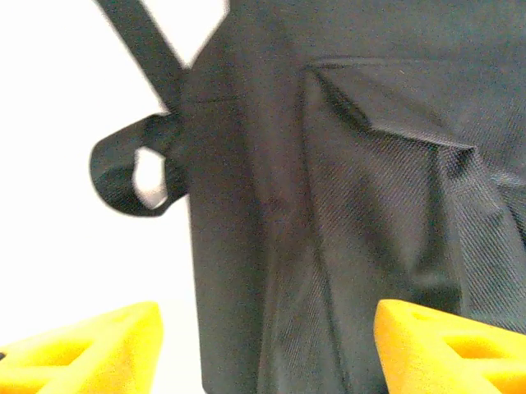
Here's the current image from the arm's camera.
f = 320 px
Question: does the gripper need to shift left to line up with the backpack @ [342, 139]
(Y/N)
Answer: N

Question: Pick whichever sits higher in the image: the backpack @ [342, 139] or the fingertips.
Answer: the backpack @ [342, 139]

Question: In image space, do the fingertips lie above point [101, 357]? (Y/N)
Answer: Y

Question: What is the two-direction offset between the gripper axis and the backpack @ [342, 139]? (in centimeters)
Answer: right: 3.2 cm, up: 3.1 cm

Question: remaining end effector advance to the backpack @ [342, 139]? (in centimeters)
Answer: 7.1 cm

